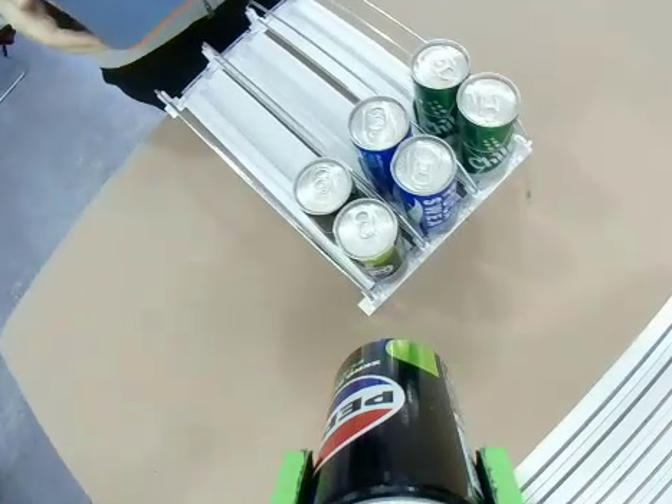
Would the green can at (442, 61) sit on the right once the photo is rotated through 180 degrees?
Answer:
no
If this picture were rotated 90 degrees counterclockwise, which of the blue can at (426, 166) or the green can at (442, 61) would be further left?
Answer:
the green can
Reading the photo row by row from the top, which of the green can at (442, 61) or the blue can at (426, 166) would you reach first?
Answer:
the green can
